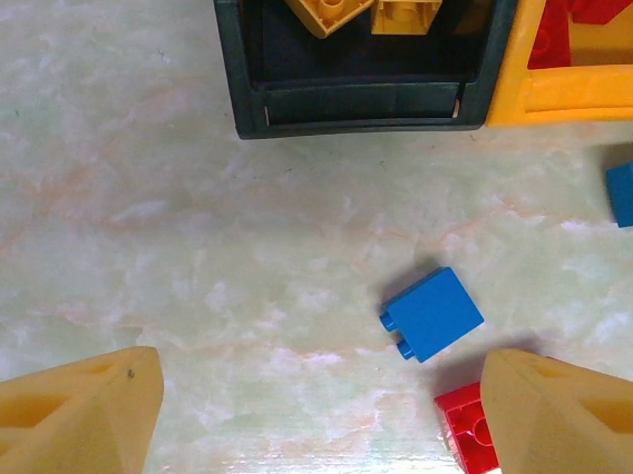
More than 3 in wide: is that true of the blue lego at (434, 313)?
Nope.
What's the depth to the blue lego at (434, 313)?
21.3 cm.
